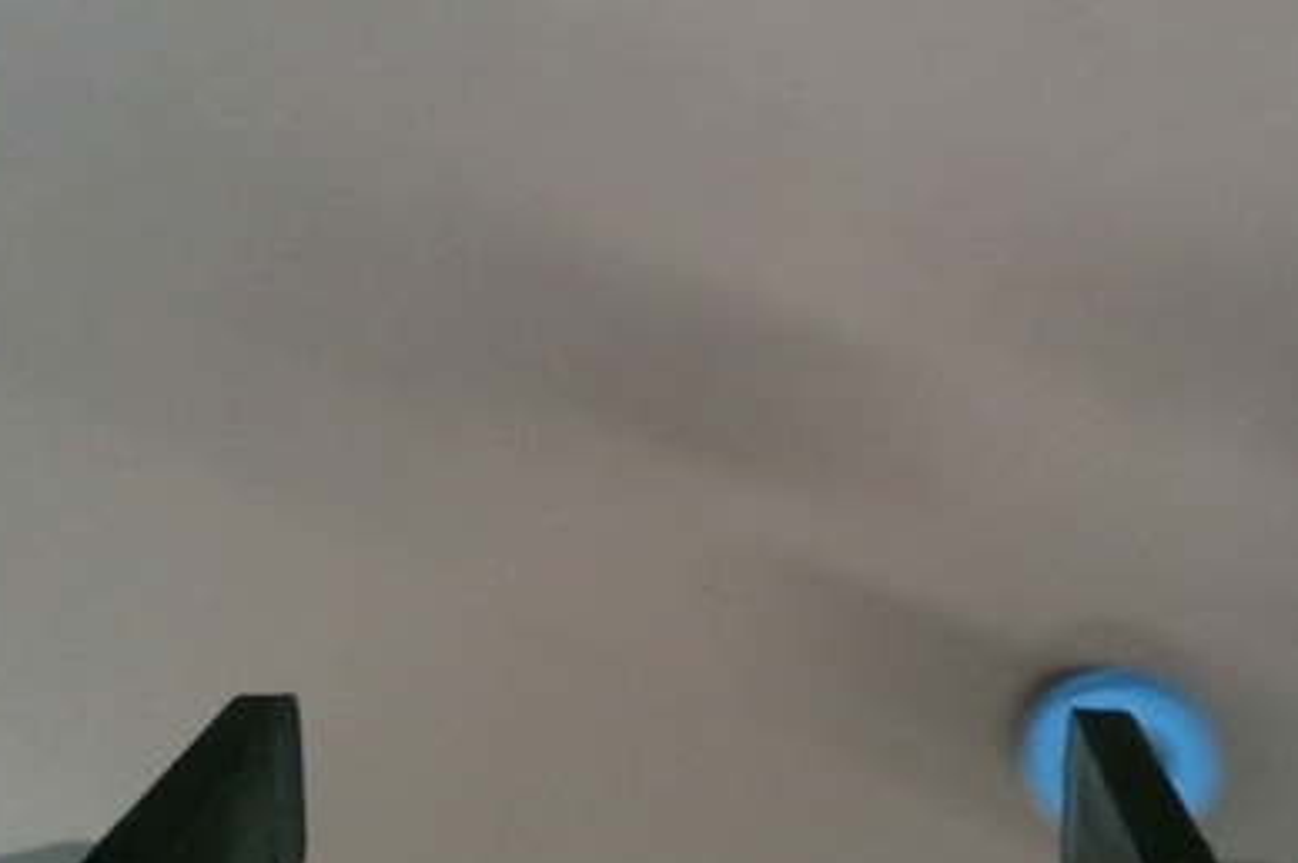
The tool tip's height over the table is 91 millimeters.
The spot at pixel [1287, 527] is 0 millimeters above the table.
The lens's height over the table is 231 millimeters.
